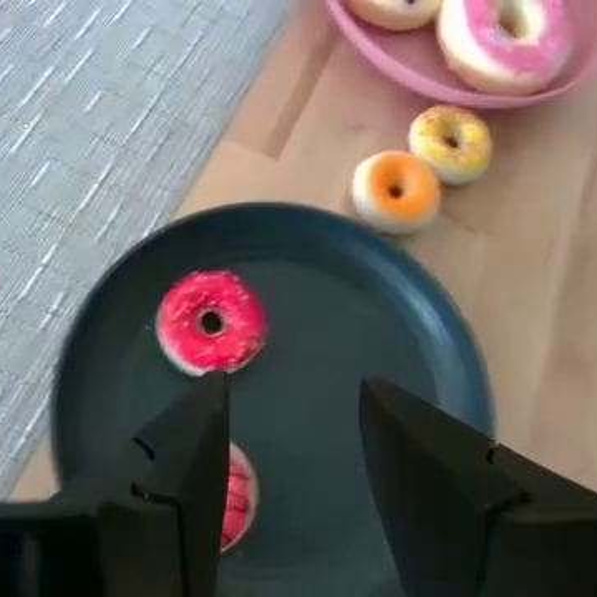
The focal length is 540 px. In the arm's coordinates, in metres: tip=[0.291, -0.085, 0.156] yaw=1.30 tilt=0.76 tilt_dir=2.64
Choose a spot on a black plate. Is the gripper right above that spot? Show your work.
Black plate: at (415, 359)
Going straight down, the gripper lands at: (205, 471)
Error right in the image ≈ 0.109 m
Error up in the image ≈ 0.057 m
Image right, in the arm's axes = (cos(yaw), sin(yaw)) = (cos(1.30), sin(1.30)) = (0.267, 0.964)
Image up, in the arm's axes = (-sin(yaw), cos(yaw)) = (-0.964, 0.267)
Move = error right × image right + error up × image up = 0.109 × (0.267, 0.964) + 0.057 × (-0.964, 0.267) = (-0.026, 0.120) m
Target = tip + move = (0.291, -0.085) + (-0.026, 0.120) = (0.265, 0.035) m
Length of the move = √((-0.026)² + 0.120²) = 0.123 m
Lined up (within 0.02 m)? 0.123 ≥ 0.02, so no
